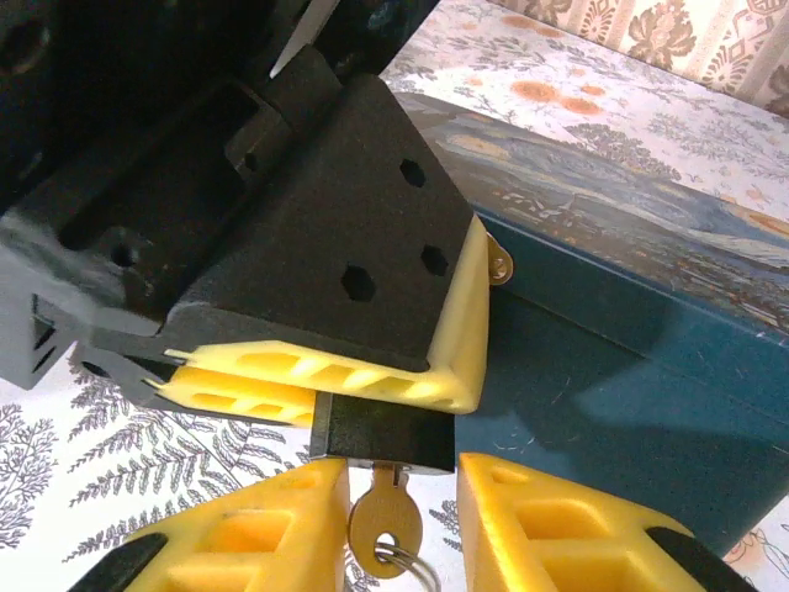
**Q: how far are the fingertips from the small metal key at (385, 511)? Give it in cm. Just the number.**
0.7

